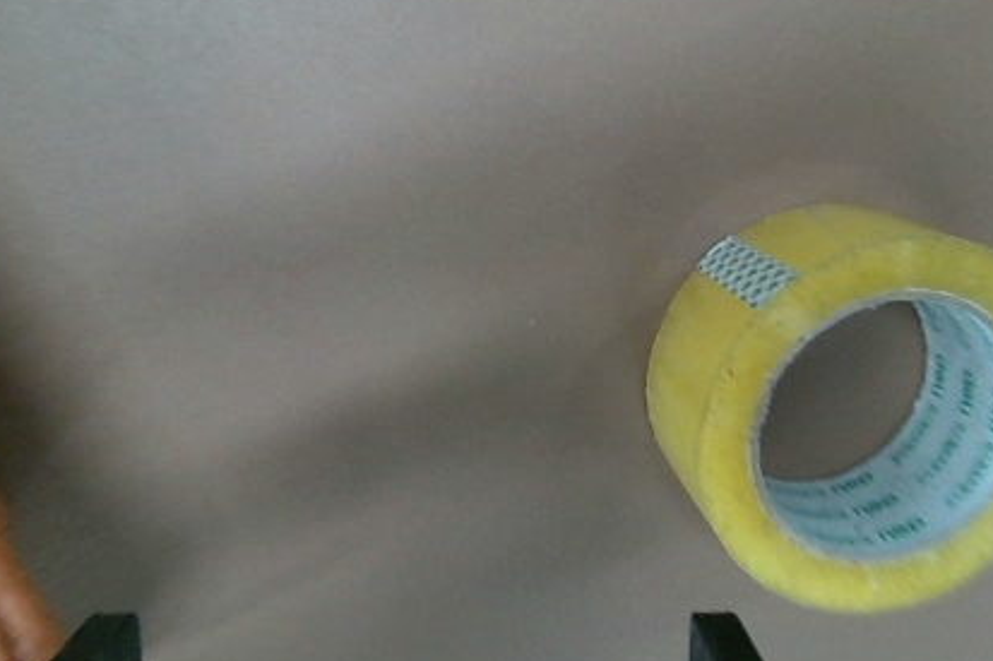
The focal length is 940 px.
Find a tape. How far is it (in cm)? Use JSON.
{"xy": [878, 537], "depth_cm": 27.5}
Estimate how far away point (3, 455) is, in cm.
26.4
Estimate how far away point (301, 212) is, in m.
0.260
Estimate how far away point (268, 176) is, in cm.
25.6
